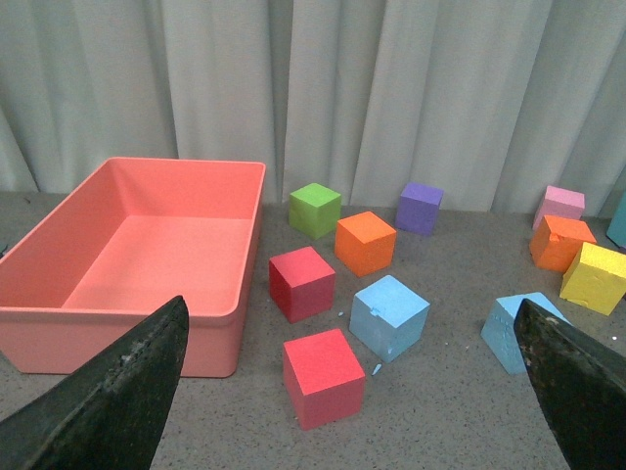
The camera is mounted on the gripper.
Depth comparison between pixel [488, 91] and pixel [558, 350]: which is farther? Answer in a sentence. It would be pixel [488, 91].
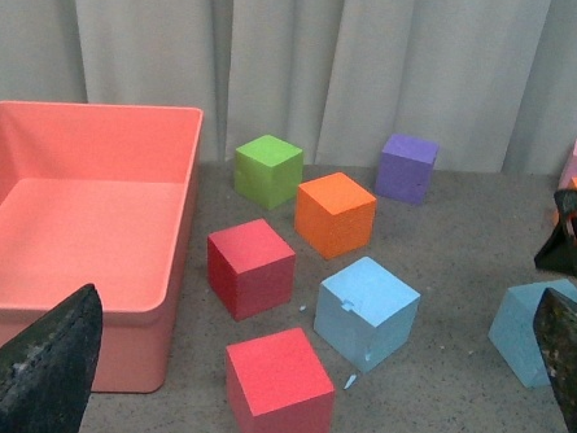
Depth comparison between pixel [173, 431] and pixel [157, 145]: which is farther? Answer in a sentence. It would be pixel [157, 145].
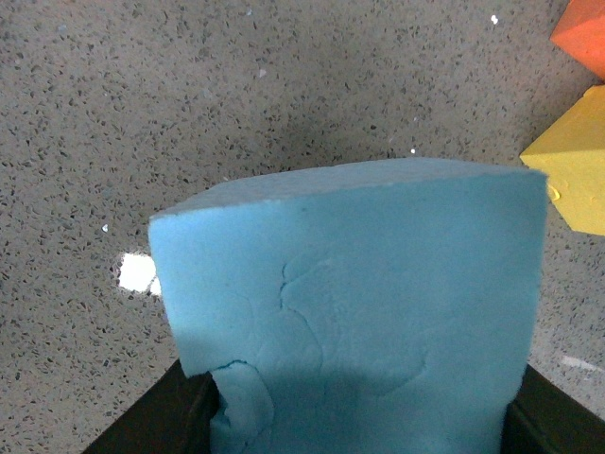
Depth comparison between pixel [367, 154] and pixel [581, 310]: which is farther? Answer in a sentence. It would be pixel [581, 310].
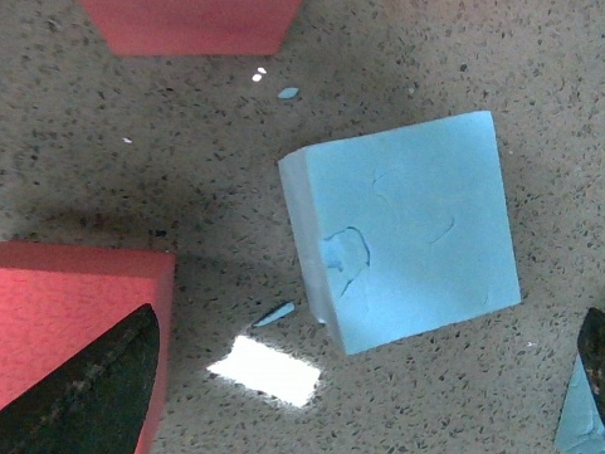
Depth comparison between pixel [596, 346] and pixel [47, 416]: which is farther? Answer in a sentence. It would be pixel [596, 346].
